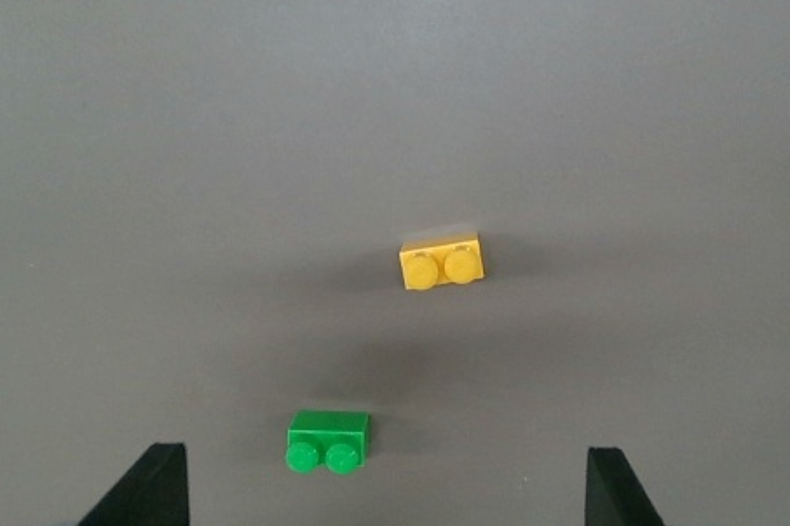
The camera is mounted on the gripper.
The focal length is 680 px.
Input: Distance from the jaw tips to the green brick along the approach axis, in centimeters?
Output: 37.0
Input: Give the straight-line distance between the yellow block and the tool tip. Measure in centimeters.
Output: 35.0
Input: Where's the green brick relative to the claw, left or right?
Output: left
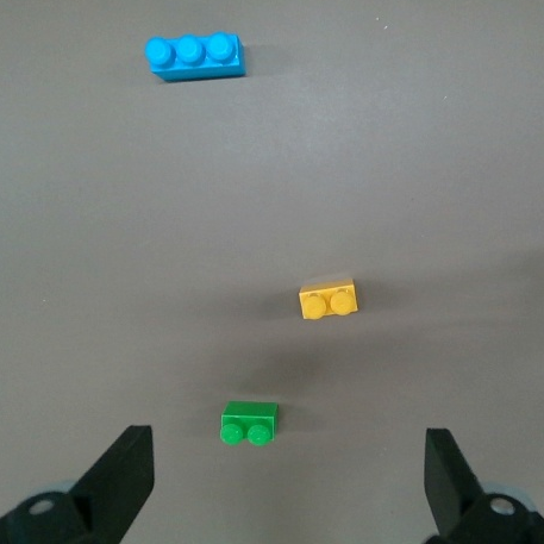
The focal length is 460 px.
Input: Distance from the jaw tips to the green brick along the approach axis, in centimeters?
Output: 36.5
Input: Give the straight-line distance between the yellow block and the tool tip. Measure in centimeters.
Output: 35.2
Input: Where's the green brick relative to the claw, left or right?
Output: left
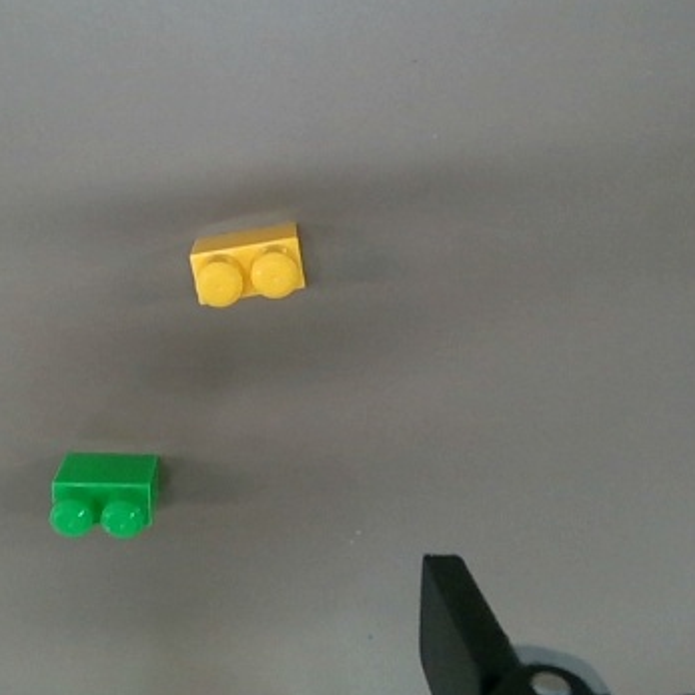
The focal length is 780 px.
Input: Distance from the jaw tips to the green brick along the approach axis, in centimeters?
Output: 31.7
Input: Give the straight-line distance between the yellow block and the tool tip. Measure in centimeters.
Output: 28.4
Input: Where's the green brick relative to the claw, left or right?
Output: left
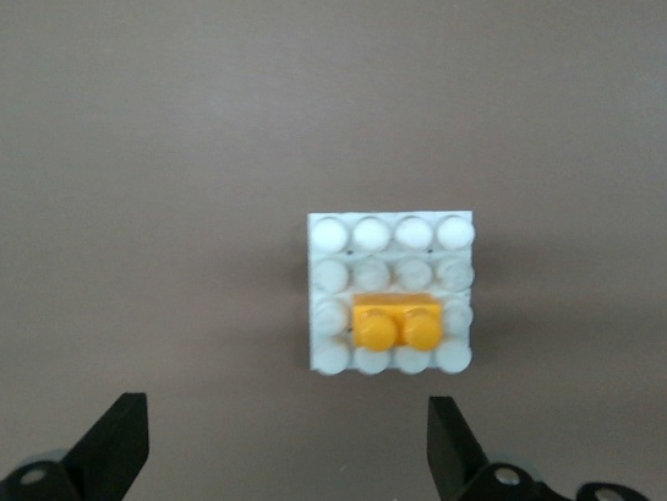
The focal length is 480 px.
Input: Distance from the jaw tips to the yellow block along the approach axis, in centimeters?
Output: 16.5
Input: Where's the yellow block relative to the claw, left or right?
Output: right
